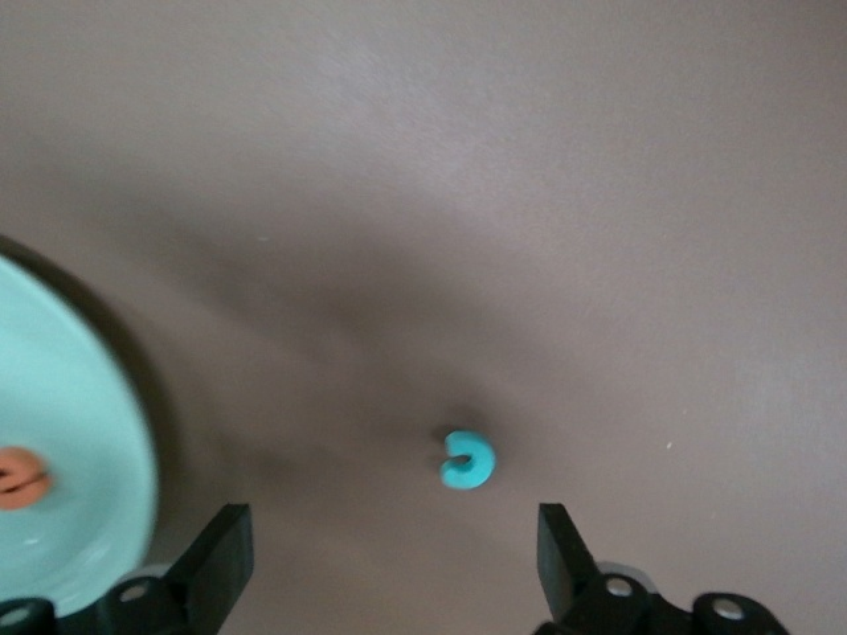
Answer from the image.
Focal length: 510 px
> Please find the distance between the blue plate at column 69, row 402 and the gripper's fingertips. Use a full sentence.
Measured at the fingertips, my distance to the blue plate is 147 mm.
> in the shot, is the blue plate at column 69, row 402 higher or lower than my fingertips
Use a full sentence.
In the shot, the blue plate at column 69, row 402 appears higher than the fingertips.
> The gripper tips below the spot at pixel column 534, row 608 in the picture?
No.
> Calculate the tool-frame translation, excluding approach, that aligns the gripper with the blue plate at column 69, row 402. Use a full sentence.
To line the gripper up with the blue plate at column 69, row 402 in its own frame, it should move 137 mm to the left and 25 mm up.
